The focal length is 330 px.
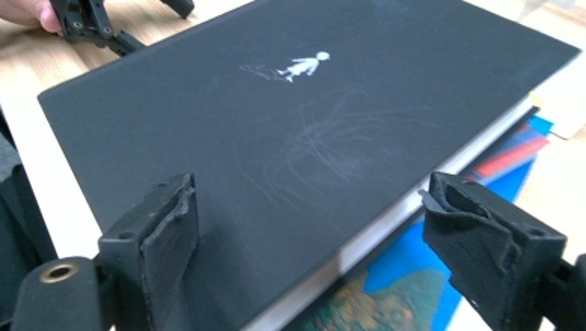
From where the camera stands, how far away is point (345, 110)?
5.91 inches

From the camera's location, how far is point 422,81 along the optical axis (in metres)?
0.165

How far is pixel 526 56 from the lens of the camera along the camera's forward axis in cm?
17.6

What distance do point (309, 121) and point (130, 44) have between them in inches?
9.89

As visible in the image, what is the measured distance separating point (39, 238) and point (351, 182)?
11.49 inches

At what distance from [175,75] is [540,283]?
168 mm

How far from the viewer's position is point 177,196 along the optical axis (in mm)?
82

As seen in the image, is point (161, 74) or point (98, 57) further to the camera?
point (98, 57)

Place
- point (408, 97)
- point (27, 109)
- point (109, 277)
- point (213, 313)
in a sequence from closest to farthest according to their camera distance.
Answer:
point (109, 277)
point (213, 313)
point (408, 97)
point (27, 109)

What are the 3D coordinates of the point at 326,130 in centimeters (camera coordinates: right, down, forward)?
(1.4, -1.5, 14.0)

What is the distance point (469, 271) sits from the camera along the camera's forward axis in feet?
0.258

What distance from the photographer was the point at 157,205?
0.075m

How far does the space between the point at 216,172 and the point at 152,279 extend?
6.2cm

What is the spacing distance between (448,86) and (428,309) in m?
0.108

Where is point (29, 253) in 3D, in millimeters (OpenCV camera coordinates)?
(-223, 75, 267)

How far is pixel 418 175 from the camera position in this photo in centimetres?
12.8

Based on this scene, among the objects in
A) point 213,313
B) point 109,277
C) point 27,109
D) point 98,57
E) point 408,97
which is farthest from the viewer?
point 98,57

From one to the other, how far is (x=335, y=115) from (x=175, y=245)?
95 millimetres

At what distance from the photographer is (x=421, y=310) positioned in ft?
0.511

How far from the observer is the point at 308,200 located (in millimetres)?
110

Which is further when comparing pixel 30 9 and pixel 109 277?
pixel 30 9

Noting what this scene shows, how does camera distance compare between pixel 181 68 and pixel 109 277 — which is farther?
pixel 181 68

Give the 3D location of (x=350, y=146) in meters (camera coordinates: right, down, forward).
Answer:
(0.023, -0.008, 0.132)
